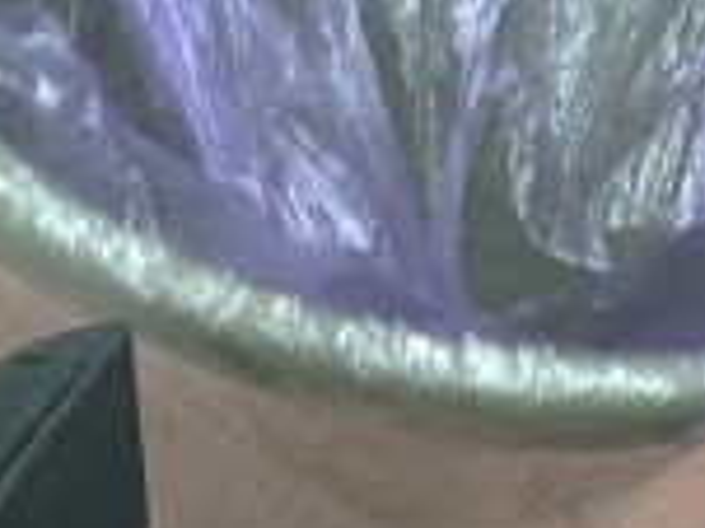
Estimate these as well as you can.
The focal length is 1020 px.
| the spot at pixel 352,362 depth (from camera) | 9.9 cm |
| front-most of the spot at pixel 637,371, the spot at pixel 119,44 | the spot at pixel 637,371 |
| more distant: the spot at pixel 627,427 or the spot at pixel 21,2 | the spot at pixel 21,2 |
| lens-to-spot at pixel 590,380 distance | 11.9 cm |
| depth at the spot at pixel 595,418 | 11.8 cm |
